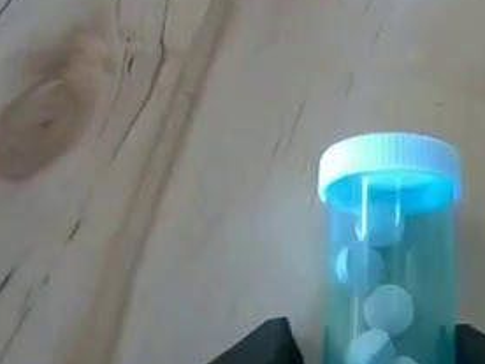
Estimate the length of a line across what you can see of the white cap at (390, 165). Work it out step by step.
Physical span ~ 2.2 cm
Opposite edges: (320, 167), (459, 165)
Span in pixels = sqrt((459 - 320)**2 + (167 - 165)**2) = 139 px
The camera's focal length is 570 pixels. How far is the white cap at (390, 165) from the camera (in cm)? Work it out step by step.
Distance from the camera = focal length * physical span / span in pixels = 570 * 2.2 / 139 = 9.0 cm
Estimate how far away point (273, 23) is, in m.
0.117
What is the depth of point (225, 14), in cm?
11.7
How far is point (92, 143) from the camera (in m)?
0.108
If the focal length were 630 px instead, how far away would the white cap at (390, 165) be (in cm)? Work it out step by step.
Distance from the camera = focal length * physical span / span in pixels = 630 * 2.2 / 139 = 10.0 cm
